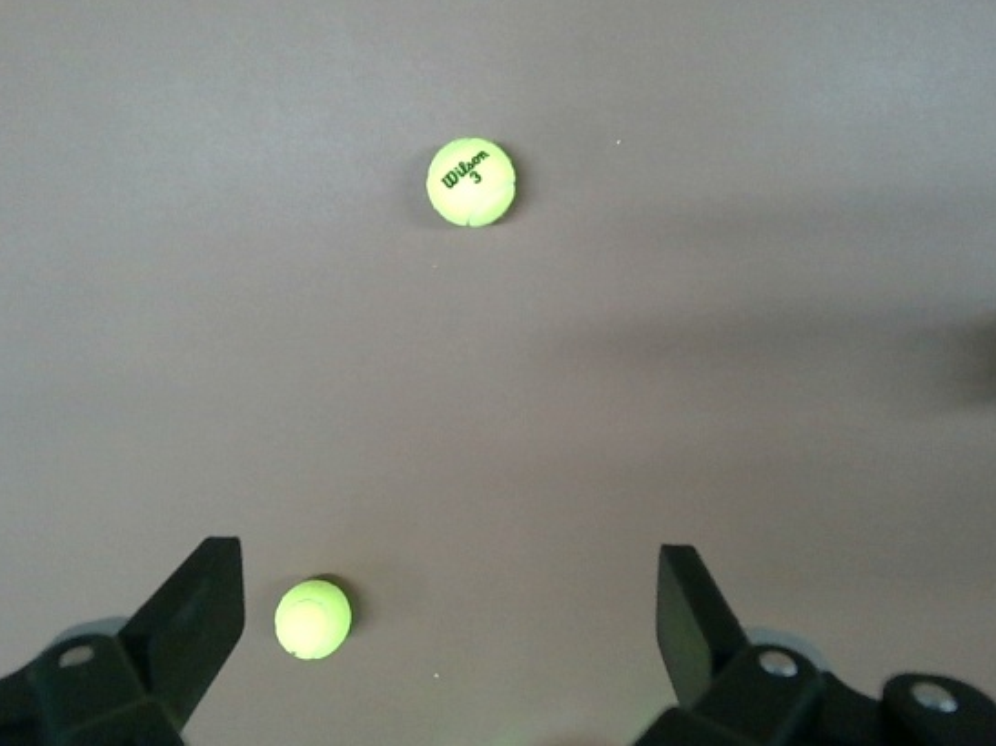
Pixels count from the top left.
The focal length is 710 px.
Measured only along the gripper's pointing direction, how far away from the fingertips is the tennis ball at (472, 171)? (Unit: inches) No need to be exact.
15

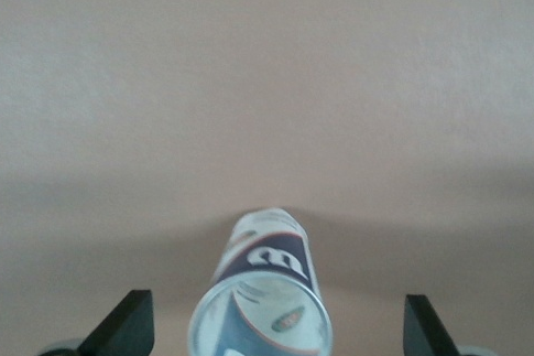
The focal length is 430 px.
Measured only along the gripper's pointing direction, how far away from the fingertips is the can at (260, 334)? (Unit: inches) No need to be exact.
3

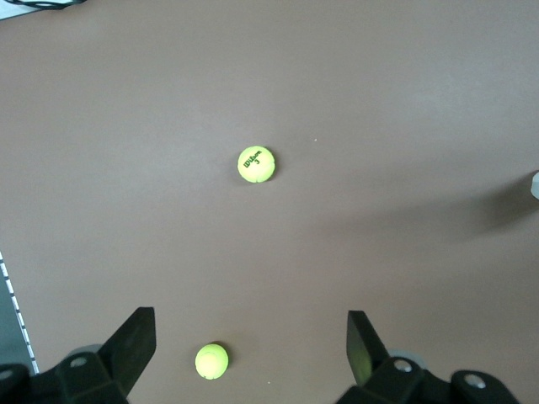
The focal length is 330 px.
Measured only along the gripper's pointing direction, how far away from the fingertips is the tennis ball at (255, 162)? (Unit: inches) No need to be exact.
17

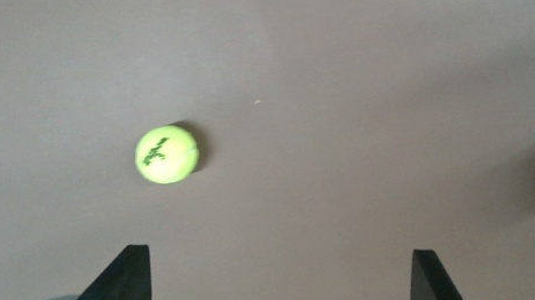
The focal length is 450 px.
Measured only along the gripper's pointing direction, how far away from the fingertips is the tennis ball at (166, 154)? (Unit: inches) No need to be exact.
13

